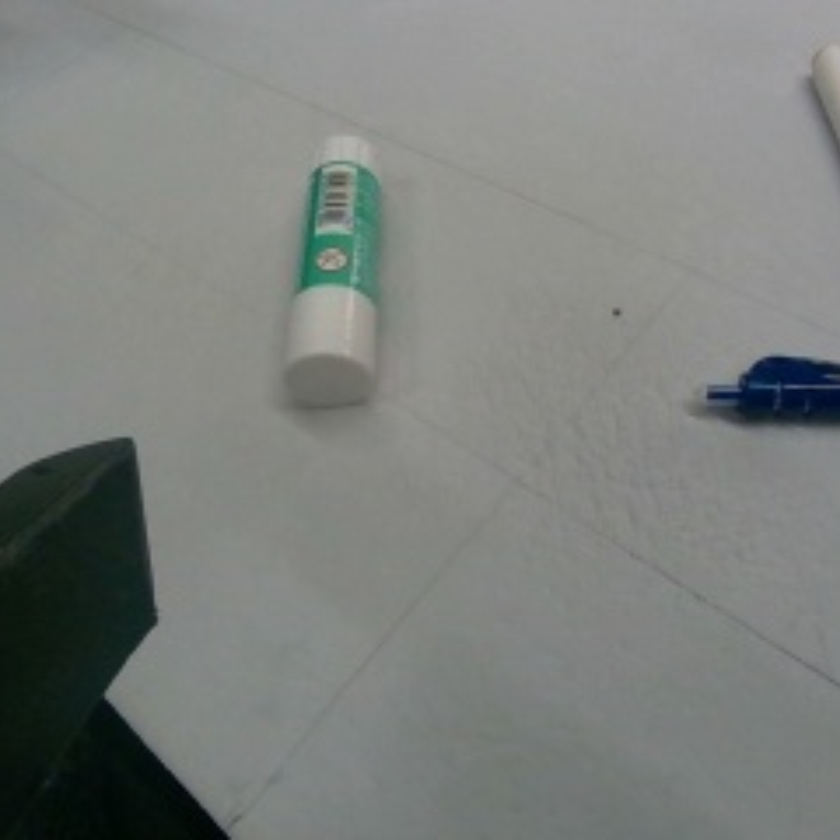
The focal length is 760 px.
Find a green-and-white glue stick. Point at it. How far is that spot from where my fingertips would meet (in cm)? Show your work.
Where the fingertips would meet: pixel (509, 477), depth ≈ 11.2 cm
Green-and-white glue stick: pixel (334, 306), depth ≈ 21.7 cm
Forward = object depth - fingertip depth = 21.7 - 11.2 = 10.5 cm
Right of the fingertips ≈ -4.1 cm
Down from the fingertips ≈ -4.1 cm
Total distance = sqrt(forward^2 + right^2 + down^2) = sqrt(10.5^2 + (-4.1)^2 + (-4.1)^2) = 12.0 cm
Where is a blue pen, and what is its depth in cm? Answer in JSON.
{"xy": [789, 386], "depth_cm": 20.1}
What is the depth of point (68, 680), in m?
0.072
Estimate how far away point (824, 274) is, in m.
0.232
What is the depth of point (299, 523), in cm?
20.9
